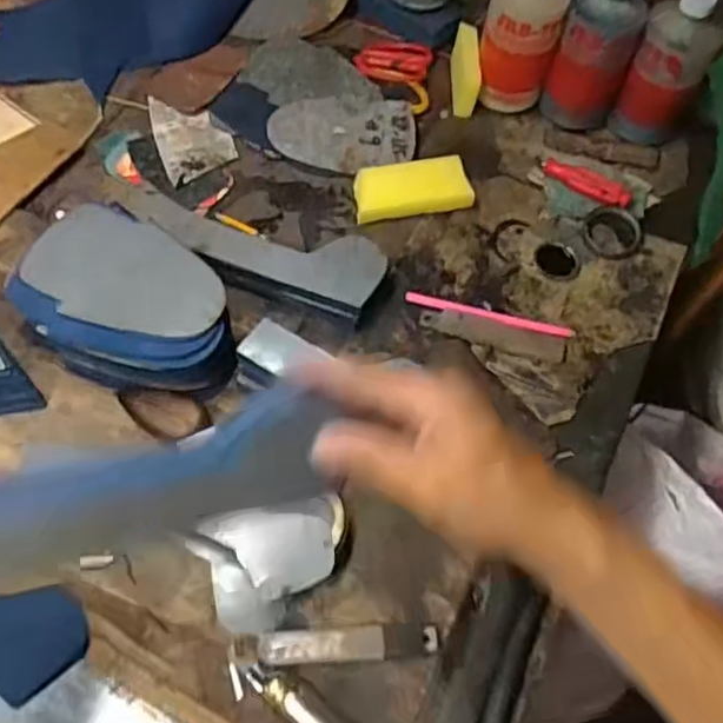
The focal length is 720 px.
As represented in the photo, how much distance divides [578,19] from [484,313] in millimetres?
302

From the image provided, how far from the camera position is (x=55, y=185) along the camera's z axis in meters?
0.693

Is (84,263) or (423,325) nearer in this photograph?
(84,263)

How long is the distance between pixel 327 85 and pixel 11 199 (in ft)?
1.080

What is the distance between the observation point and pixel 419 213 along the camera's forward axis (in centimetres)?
69.9

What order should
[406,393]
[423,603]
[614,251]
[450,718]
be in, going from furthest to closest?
[614,251] > [423,603] > [450,718] > [406,393]

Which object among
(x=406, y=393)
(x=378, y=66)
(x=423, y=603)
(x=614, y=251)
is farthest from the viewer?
(x=378, y=66)

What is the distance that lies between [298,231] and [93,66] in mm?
295

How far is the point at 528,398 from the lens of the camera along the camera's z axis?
0.615 m

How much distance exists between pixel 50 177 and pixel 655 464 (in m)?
0.648

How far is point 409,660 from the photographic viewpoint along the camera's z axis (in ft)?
1.590

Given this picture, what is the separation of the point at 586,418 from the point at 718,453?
1.133ft

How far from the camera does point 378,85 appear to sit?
30.13 inches

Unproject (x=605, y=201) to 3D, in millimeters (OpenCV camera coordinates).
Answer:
(240, -157, 708)

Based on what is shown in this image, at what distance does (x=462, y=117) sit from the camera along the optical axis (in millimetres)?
766

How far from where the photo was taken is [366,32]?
0.841m

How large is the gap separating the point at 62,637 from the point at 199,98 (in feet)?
1.731

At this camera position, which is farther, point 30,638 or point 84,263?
point 84,263

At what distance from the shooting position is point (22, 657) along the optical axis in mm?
455

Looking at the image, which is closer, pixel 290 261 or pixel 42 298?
pixel 42 298

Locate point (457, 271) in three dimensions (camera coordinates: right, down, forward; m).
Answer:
(0.091, -0.085, 0.681)

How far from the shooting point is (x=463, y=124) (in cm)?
76.4

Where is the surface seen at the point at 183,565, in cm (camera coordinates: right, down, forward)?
(-12.7, 14.6, 51.5)
